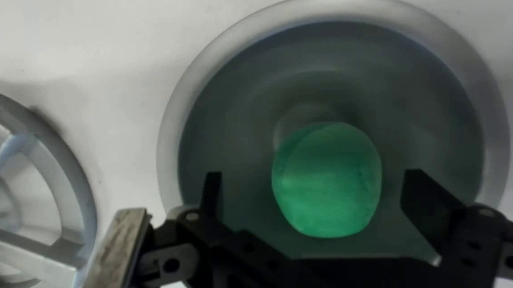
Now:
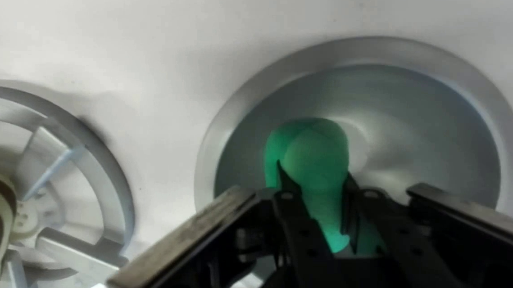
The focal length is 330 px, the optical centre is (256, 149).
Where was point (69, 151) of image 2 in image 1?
[13, 137]
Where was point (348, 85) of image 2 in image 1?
[304, 50]
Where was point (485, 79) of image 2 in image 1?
[446, 29]
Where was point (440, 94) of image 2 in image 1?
[401, 49]
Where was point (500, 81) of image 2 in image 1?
[462, 30]
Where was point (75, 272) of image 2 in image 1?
[38, 281]
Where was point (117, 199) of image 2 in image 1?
[73, 194]
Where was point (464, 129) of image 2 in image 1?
[432, 86]
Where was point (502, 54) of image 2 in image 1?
[460, 0]
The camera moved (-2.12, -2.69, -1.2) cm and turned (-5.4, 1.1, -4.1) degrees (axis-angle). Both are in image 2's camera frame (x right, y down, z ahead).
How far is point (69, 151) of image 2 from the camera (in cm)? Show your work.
Same point in image 1: (13, 137)
Lens distortion: small
With the camera's turn undone = (13, 137) rotated by (5.4, -1.1, 4.1) degrees = (3, 87)
Disparity in x = 3 - 69 = -66 px
Pixels from centre = 3 - 256 = -253 px
Depth = (focal length · move right - pixels from centre · move ahead) / disparity = (330 · (-2.12) - (-253) · (-1.2)) / (-66) = (-699.6 - 303.6) / (-66) = -1003.2 / (-66) = 15.2 cm
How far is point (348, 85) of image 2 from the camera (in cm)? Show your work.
Same point in image 1: (304, 50)
Lens distortion: small
With the camera's turn undone = (304, 50) rotated by (5.4, -1.1, 4.1) degrees = (307, 19)
Disparity in y = 19 - 85 = -66 px
Pixels from centre = 19 - 149 = -130 px
Depth = (focal length · move down - pixels from centre · move ahead) / disparity = (330 · (-2.69) - (-130) · (-1.2)) / (-66) = (-887.7 - 156) / (-66) = -1043.7 / (-66) = 15.8 cm
